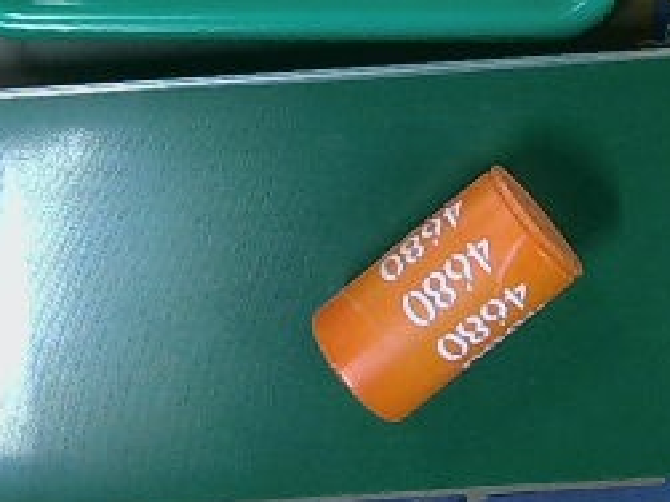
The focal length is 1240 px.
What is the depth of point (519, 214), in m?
0.398
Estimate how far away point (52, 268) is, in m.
0.428
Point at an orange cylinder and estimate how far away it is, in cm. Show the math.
Pixel: (487, 257)
Edges: (341, 379), (544, 214)
Span in pixels = √((544 − 341)² + (379 − 214)²) = 262 px
Real span ≈ 8.5 cm
Distance from the camera = focal length × real span / span in pixels = 1240 × 8.5 / 262 = 40.2 cm
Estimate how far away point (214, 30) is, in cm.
45.3
